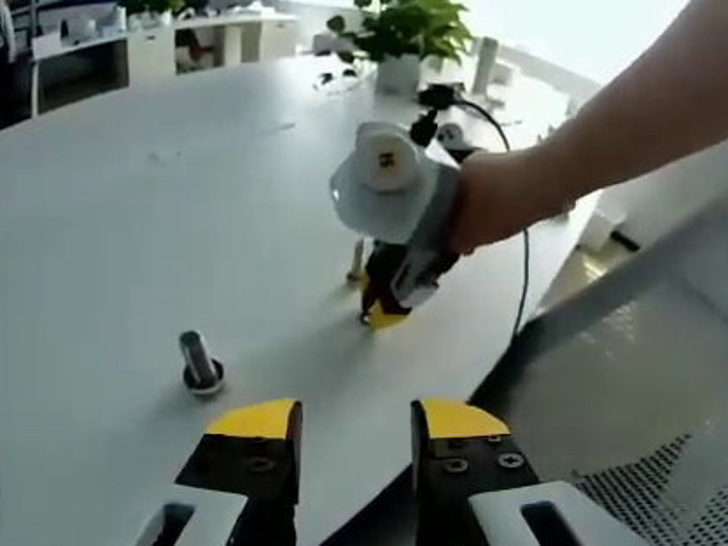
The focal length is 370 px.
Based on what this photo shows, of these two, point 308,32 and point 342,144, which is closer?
point 342,144

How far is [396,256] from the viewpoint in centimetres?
30.6

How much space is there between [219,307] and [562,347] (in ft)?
1.182

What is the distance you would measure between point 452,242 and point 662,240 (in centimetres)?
21.7

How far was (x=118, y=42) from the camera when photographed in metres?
2.176

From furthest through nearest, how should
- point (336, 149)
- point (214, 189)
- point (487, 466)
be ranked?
point (336, 149), point (214, 189), point (487, 466)

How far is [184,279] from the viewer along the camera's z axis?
37.0cm

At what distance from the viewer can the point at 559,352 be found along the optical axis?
353 mm

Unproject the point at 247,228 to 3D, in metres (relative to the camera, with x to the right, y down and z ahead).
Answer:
(-0.146, -0.055, 0.447)

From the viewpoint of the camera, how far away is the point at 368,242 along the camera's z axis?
45.7cm

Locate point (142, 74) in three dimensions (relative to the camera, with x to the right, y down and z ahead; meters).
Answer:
(-1.738, -1.523, 2.222)

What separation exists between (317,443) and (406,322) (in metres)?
0.156

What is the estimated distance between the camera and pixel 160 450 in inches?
9.29

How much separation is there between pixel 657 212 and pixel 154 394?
9.117ft

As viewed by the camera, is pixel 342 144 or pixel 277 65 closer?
pixel 342 144

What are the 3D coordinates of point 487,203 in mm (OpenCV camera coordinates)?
(86, -47, 244)

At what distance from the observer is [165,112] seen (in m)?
0.708

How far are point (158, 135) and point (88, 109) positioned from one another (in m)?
0.366

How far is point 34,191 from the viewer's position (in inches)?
17.14

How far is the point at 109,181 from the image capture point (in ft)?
1.587

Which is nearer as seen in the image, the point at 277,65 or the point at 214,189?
the point at 214,189

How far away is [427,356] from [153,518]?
1.027ft

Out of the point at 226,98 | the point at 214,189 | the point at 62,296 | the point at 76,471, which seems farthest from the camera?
the point at 226,98
